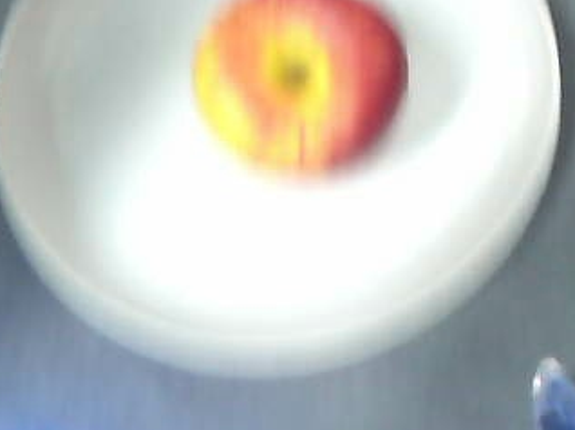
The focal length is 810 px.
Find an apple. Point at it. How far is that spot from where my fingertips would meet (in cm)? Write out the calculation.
Where the fingertips would meet: at (261, 382), depth ≈ 13.4 cm
Apple: at (302, 64), depth ≈ 24.3 cm
Forward = object depth − fingertip depth = 24.3 − 13.4 = 10.9 cm
Right of the fingertips ≈ 1.2 cm
Down from the fingertips ≈ -7.4 cm
Straight-line distance = √(forward² + right² + down²) = √(10.9² + 1.2² + (-7.4)²) = 13.2 cm
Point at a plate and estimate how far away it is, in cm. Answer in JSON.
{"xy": [208, 262], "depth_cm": 30.0}
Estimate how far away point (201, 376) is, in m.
0.296
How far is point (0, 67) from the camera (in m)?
0.316
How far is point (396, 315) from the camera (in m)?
0.275
